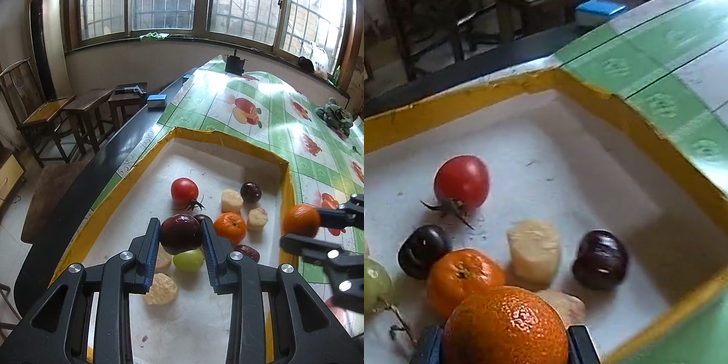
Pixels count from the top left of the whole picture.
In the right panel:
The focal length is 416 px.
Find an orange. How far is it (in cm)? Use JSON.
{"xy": [507, 348], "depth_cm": 10.1}
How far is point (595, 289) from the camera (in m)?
0.198
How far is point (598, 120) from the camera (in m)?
0.253
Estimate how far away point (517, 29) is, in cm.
148.1
